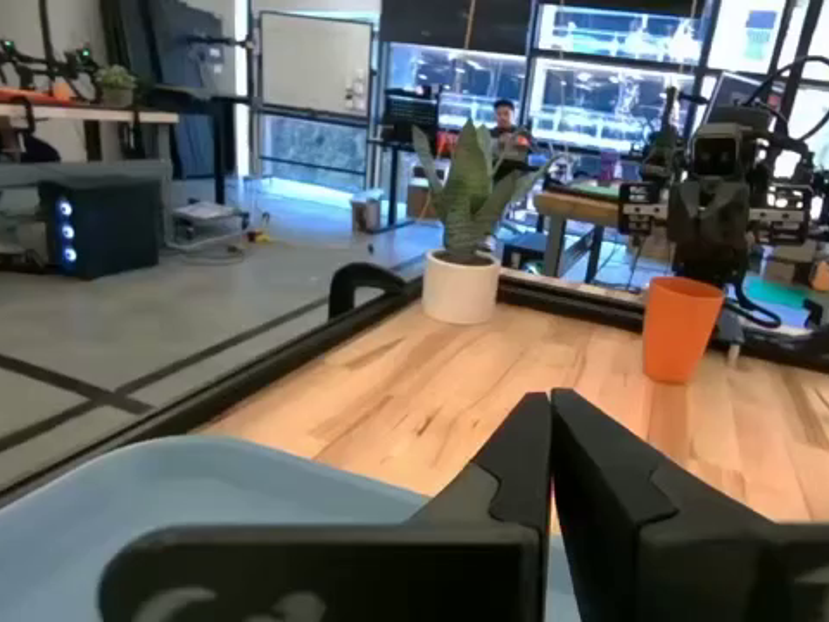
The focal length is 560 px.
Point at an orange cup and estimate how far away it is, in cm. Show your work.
Position in the image: (683, 329)
Edge pixels: (662, 383), (690, 279)
Size in the image = √((690 - 662)² + (383 - 279)²) = 108 px
Real size ≈ 11.6 cm
Depth = focal length × real size / size in the image = 560 × 11.6 / 108 = 60.1 cm
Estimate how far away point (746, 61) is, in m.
3.632
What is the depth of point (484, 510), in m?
0.061
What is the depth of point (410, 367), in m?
0.551
